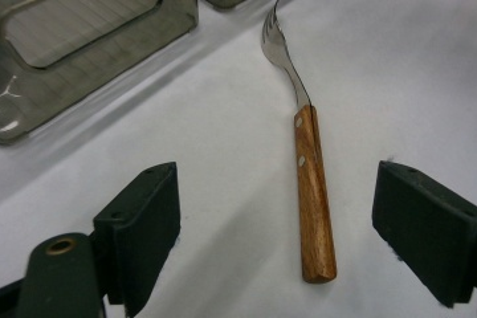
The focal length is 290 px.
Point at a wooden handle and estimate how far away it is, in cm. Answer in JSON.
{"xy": [317, 245], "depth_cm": 13.0}
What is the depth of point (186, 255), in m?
0.136
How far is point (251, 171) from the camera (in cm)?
16.2
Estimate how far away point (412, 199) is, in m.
0.079
